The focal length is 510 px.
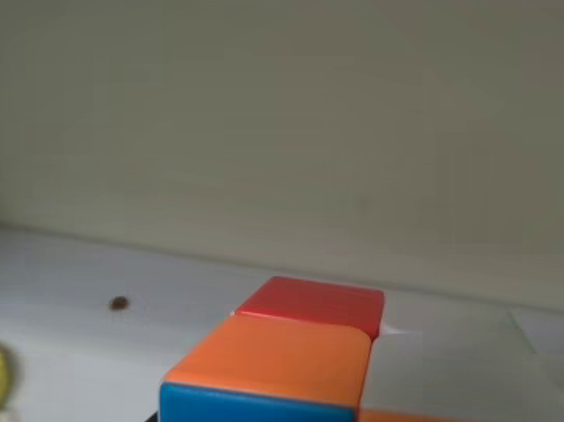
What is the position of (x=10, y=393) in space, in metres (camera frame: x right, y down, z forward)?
(-0.103, 0.070, 0.197)

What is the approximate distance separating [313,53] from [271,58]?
0.016m

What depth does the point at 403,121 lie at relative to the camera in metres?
0.199

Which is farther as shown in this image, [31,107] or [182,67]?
[31,107]

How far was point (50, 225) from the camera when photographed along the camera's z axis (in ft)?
0.889

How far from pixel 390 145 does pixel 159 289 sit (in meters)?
0.127

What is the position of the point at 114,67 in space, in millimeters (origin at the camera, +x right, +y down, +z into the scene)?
(-66, -57, 211)

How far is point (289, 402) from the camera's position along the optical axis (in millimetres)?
58

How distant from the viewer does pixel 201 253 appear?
26.0 centimetres

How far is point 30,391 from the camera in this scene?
0.649 ft

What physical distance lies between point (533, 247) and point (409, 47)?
0.105 m

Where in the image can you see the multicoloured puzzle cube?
[361,413]

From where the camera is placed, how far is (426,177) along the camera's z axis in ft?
0.687

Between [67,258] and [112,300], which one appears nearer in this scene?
[112,300]

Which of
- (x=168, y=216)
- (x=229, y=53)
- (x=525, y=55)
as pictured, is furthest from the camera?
(x=168, y=216)

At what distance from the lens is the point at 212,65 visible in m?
0.202

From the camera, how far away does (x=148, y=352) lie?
214mm

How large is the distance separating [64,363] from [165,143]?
10.0cm
